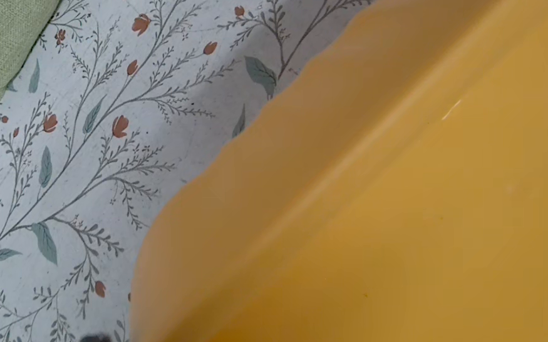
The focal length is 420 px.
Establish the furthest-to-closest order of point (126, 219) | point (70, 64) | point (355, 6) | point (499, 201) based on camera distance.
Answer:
point (70, 64) → point (126, 219) → point (355, 6) → point (499, 201)

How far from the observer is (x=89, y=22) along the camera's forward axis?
315 millimetres

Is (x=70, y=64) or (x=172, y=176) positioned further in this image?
(x=70, y=64)

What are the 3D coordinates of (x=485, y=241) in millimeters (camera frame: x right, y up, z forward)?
(58, -18, 156)

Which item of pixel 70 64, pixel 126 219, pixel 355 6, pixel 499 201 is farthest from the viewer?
pixel 70 64

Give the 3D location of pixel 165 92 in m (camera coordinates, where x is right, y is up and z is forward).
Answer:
(-0.073, 0.049, 0.275)

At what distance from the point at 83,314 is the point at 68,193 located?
8.0 centimetres

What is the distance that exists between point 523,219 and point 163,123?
0.608 feet

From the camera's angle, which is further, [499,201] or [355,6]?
[355,6]

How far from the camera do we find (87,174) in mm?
284

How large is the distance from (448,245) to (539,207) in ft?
0.091

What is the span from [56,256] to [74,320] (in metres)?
0.045

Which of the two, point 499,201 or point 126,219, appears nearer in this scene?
point 499,201

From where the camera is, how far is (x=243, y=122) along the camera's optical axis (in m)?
0.252

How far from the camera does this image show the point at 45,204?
293 mm

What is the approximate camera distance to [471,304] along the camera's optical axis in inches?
6.35

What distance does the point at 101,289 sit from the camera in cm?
26.2

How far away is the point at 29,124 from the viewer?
1.040 ft

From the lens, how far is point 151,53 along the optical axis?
28.5cm

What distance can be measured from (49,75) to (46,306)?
0.176m

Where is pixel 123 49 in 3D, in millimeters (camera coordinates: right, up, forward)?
(-111, 85, 295)

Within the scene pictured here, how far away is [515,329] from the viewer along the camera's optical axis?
168 mm

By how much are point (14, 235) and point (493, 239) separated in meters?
0.301
